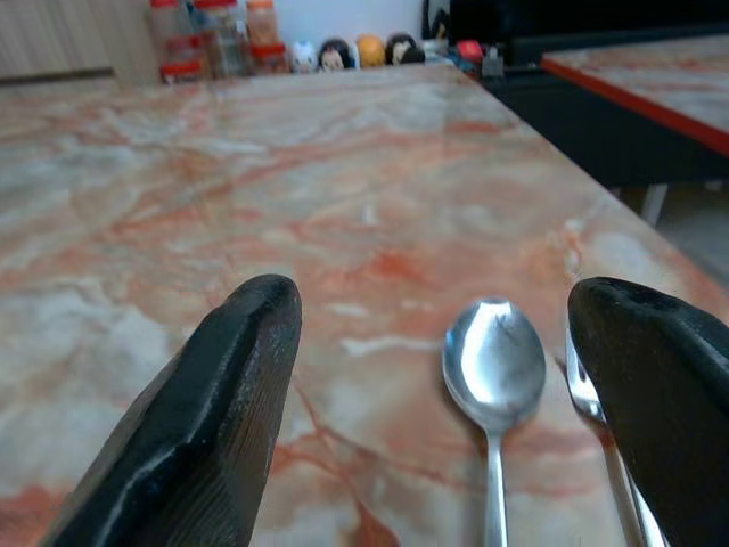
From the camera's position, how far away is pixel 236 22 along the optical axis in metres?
1.296

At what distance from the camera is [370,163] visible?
42.3 centimetres

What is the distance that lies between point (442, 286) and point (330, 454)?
4.63 inches

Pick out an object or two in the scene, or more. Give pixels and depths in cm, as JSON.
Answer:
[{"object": "spoon", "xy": [493, 377], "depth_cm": 18.2}]

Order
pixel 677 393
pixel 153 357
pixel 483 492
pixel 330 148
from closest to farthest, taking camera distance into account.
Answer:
pixel 677 393, pixel 483 492, pixel 153 357, pixel 330 148

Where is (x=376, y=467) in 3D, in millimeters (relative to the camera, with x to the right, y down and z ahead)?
(6, 74, 169)

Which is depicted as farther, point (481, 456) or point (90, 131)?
point (90, 131)

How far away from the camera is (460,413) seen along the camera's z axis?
0.609 ft

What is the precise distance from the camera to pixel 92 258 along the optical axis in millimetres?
313

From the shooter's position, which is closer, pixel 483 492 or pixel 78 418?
pixel 483 492

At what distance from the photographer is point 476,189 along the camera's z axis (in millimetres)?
360

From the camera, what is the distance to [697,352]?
6.3cm

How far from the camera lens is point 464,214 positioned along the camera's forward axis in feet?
1.070

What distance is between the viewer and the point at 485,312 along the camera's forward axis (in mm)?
202

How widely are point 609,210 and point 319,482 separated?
0.268 m

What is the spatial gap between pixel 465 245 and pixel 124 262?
22.5 cm

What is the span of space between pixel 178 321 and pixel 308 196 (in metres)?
0.160

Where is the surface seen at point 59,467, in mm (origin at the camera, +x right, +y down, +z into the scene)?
(-118, 79, 178)
